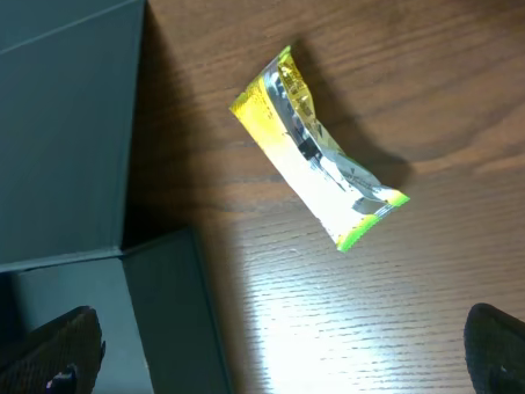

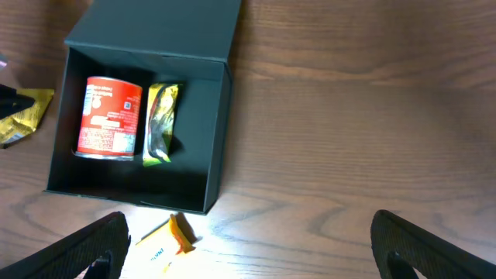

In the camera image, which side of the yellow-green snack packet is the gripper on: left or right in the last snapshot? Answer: right
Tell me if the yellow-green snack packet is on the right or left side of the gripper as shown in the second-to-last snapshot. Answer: right
